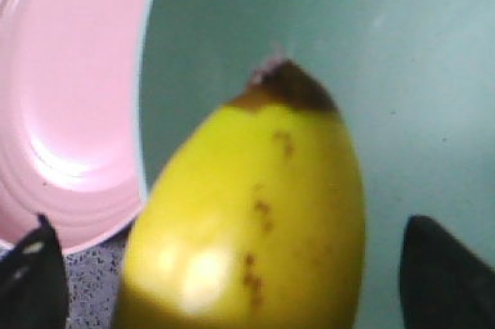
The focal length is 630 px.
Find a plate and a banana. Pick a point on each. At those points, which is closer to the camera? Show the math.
Plate: pixel (37, 70), depth ≈ 36.0 cm
Banana: pixel (234, 311), depth ≈ 9.2 cm
Comparison: 9.2 < 36.0
Closer to the camera: banana
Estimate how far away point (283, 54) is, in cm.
22.5
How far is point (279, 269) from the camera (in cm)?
9.2
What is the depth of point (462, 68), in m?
0.22
